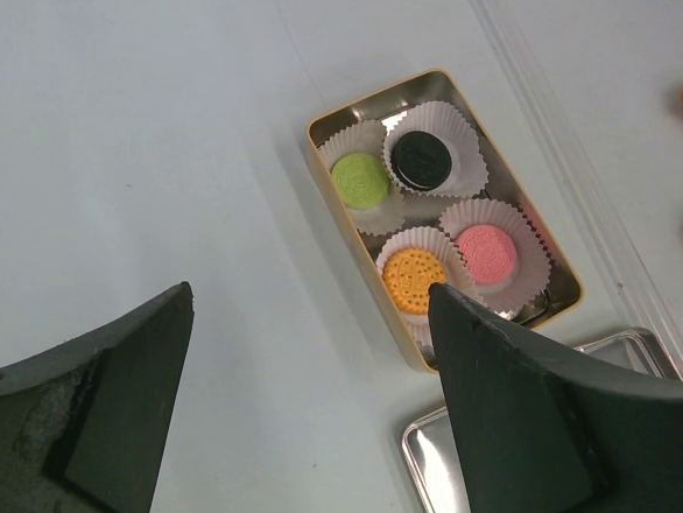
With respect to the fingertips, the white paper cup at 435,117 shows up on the right side of the frame.
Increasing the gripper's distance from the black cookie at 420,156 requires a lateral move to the left.
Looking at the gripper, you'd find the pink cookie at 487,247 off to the right in this shot.
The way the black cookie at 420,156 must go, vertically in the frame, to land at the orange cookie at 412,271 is down.
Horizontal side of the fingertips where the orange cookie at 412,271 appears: right
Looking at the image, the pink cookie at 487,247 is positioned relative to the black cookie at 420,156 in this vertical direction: down.
